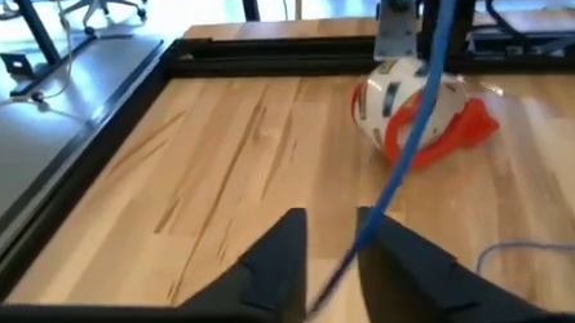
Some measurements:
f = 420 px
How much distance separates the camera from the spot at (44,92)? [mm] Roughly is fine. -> 2358 mm.
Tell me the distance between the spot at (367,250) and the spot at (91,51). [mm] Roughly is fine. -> 3027 mm.
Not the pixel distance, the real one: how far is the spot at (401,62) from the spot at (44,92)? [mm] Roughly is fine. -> 2520 mm.
